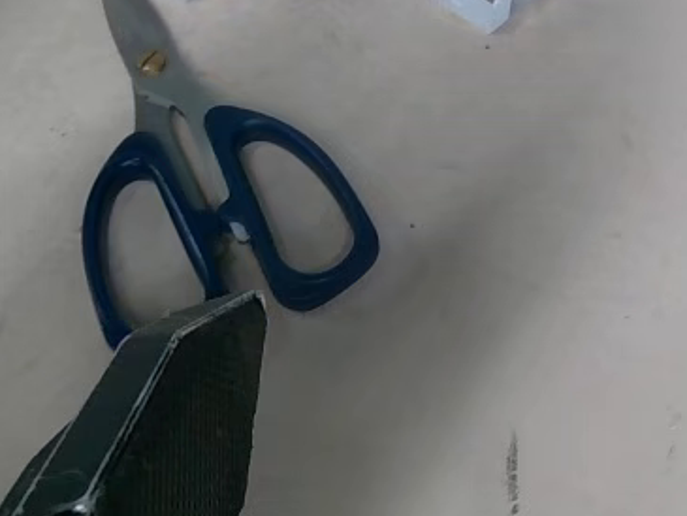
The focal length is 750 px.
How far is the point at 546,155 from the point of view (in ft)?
0.791

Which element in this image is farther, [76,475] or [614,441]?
[614,441]

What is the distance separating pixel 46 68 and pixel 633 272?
0.202 meters

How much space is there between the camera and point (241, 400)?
3.67 inches

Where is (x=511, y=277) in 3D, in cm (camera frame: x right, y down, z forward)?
(5.0, 0.6, 21.8)

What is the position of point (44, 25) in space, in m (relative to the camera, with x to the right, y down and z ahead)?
(-0.102, -0.080, 0.268)

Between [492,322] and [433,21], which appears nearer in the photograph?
[492,322]

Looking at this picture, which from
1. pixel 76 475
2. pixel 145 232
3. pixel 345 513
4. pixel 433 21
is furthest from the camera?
pixel 433 21

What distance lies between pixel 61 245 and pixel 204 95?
2.58 inches

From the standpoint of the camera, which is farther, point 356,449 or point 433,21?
point 433,21

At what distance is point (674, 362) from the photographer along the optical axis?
20.3 centimetres

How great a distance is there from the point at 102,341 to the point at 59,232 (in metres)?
0.039

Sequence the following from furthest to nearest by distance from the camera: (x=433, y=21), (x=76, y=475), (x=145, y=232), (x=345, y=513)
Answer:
(x=433, y=21) → (x=145, y=232) → (x=345, y=513) → (x=76, y=475)

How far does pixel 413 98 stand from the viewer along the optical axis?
0.831 ft

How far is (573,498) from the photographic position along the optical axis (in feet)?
0.607

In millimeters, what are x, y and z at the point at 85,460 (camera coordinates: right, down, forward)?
(-21, 17, 65)

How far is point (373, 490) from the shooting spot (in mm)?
187

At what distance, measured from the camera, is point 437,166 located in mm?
238

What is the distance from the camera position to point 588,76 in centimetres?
25.9

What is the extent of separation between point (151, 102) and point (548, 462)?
16.6cm

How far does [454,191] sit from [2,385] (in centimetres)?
13.8

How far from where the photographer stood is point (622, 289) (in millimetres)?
216

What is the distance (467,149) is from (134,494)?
0.636 feet
